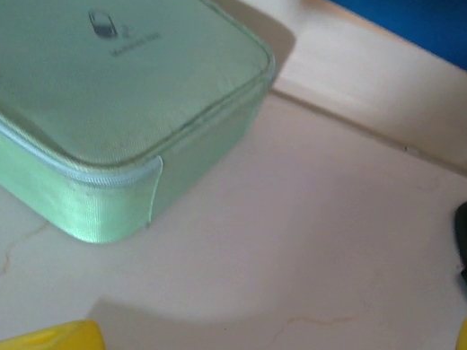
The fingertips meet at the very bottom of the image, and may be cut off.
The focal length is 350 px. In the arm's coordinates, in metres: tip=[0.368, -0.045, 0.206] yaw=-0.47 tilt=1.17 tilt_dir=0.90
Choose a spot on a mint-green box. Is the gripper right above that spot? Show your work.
Mint-green box: pixel (119, 90)
Going straight down, the gripper lands: below the image
Error right in the image ≈ -0.082 m
Error up in the image ≈ 0.190 m
Image right, in the arm's axes = (cos(yaw), sin(yaw)) = (cos(-0.47), sin(-0.47)) = (0.892, -0.453)
Image up, in the arm's axes = (-sin(yaw), cos(yaw)) = (0.453, 0.892)
Move = error right * image right + error up * image up = -0.082 * (0.892, -0.453) + 0.190 * (0.453, 0.892) = (0.013, 0.207) m
New position = tip + move = (0.368, -0.045) + (0.013, 0.207) = (0.381, 0.162) m
Length of the move = sqrt(0.013^2 + 0.207^2) = 0.207 m
Lined up (within 0.02 m)? 0.207 >= 0.02, so no
